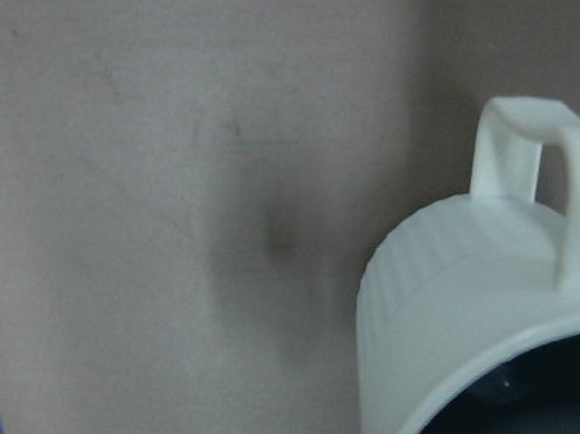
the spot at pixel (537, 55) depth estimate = 18 cm
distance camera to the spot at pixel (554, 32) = 18 cm
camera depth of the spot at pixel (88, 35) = 19 cm
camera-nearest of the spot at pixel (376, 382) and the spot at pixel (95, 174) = The spot at pixel (376, 382)
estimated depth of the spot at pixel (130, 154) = 19 cm
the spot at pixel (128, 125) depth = 19 cm
